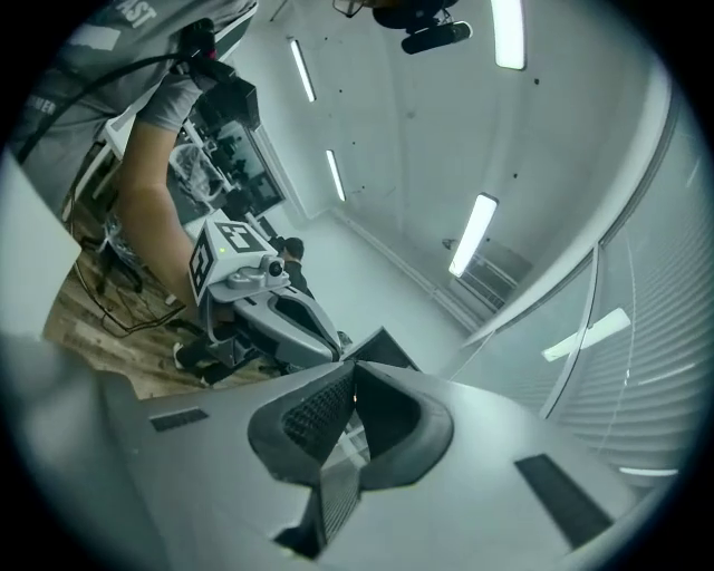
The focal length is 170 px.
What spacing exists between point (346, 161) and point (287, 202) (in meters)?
2.31

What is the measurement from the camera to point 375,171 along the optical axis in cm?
329.8

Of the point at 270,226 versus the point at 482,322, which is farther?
the point at 270,226

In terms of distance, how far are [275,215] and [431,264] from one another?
4.78m

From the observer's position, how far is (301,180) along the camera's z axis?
4550mm

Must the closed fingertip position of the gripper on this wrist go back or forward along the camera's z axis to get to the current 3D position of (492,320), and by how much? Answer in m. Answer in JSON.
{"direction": "forward", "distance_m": 1.802}

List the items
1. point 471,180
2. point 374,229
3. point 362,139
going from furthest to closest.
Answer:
point 374,229 → point 362,139 → point 471,180

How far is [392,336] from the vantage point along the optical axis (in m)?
3.15

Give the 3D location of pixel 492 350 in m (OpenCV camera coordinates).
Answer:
(2.367, 1.189, 2.355)

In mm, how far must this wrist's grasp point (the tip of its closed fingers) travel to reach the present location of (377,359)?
3383

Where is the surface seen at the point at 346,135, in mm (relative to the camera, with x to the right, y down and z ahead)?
(-234, -3346, 3110)

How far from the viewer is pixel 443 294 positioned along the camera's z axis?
283.1cm

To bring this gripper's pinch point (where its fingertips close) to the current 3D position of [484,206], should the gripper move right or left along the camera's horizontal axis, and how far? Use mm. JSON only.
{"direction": "right", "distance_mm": 1176}

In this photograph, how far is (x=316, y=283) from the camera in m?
4.04

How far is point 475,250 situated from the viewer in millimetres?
1673

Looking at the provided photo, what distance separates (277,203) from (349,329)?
14.936 feet

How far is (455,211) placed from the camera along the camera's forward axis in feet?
8.02

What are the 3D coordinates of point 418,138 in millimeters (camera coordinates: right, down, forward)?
(957, -2217, 2043)

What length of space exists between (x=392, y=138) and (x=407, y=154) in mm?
390

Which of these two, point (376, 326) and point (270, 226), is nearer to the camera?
point (376, 326)

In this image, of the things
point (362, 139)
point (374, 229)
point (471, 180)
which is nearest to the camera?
point (471, 180)

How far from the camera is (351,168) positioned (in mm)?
3868

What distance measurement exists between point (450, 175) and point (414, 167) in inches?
27.70

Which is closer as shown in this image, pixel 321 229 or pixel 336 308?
pixel 336 308

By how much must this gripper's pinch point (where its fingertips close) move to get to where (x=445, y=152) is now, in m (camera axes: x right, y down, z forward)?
(1.271, -1.909, 1.772)

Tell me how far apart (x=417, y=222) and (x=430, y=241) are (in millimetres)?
482

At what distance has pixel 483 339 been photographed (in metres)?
1.62
